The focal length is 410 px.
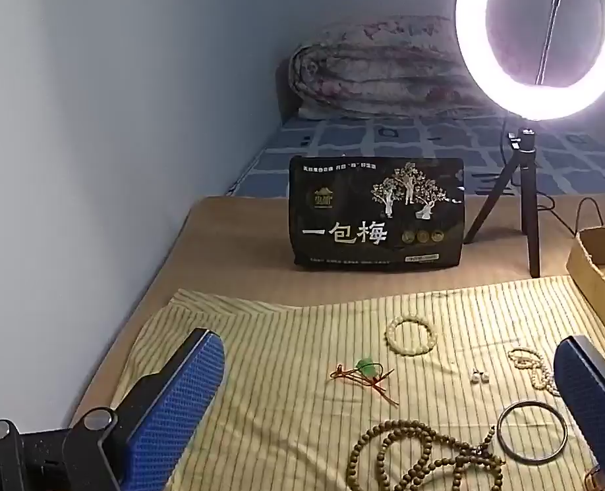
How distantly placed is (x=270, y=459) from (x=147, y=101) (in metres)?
0.507

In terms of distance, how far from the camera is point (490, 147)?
96.1 cm

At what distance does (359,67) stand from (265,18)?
330 millimetres

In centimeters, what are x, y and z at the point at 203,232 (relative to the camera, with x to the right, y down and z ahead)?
(-16.8, -2.0, 67.4)

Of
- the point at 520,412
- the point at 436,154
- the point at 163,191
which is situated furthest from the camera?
the point at 436,154

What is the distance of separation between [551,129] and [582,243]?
832mm

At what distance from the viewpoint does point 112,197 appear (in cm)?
49.7

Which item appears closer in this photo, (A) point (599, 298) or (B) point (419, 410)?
(B) point (419, 410)

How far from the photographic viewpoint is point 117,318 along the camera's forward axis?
0.503m

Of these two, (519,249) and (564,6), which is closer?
(564,6)

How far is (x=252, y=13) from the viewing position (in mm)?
948

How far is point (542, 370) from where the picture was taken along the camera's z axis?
1.166 ft

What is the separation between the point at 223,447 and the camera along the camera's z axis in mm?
343

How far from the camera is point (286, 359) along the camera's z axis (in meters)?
0.427

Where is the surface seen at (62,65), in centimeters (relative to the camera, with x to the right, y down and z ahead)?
(-28.3, -19.2, 37.0)

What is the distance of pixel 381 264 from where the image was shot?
550mm

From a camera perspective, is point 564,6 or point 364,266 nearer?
point 564,6

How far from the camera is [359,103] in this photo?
1.211 metres

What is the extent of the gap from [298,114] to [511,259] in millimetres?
933

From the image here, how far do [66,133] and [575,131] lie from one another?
135.1cm

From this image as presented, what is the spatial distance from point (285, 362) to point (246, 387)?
5.2 centimetres

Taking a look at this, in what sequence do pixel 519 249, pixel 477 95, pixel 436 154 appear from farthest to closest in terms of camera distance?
pixel 477 95 → pixel 436 154 → pixel 519 249

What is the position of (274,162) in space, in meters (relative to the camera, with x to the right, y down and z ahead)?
(-0.072, -0.202, 0.990)
